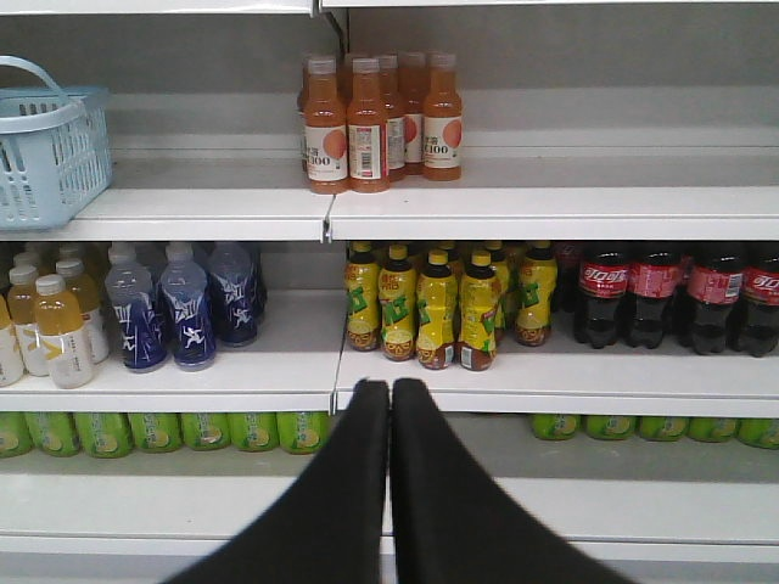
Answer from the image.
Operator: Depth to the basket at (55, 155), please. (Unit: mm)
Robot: Around 780 mm.
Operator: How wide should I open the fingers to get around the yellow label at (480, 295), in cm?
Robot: Around 5.2 cm.
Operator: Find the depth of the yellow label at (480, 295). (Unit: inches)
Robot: Around 37.4 in.
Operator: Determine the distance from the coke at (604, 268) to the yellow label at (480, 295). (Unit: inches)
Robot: Around 8.8 in.
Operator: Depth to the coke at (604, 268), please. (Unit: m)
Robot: Around 1.002 m.
